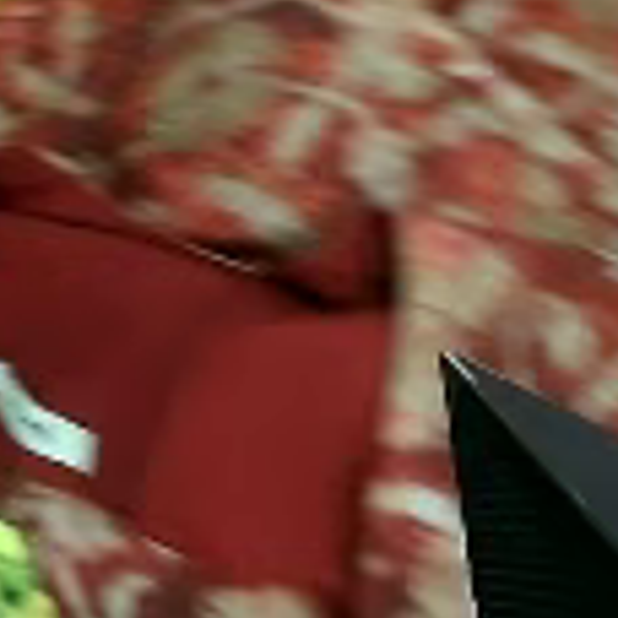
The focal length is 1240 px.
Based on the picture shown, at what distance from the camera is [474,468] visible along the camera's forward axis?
157 millimetres

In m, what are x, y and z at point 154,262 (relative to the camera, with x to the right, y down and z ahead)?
(-0.052, -0.016, 0.418)

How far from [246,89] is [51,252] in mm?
94

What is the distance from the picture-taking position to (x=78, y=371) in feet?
1.41

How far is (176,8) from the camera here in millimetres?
454

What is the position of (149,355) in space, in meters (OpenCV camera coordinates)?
(-0.054, 0.016, 0.419)

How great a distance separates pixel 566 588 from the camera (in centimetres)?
13.2

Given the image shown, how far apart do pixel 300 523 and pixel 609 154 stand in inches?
6.42

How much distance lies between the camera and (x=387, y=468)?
0.41 m

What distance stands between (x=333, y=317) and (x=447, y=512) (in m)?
0.07

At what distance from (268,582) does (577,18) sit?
0.22 m

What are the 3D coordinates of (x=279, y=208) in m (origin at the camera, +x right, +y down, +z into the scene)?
(-0.010, -0.033, 0.407)

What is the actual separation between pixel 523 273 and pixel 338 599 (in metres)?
0.12

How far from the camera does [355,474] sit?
40.5 cm

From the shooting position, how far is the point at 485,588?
0.16 metres

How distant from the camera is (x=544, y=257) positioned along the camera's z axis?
0.43m

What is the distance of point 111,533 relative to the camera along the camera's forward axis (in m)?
0.42

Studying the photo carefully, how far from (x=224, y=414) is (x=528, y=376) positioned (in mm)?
99
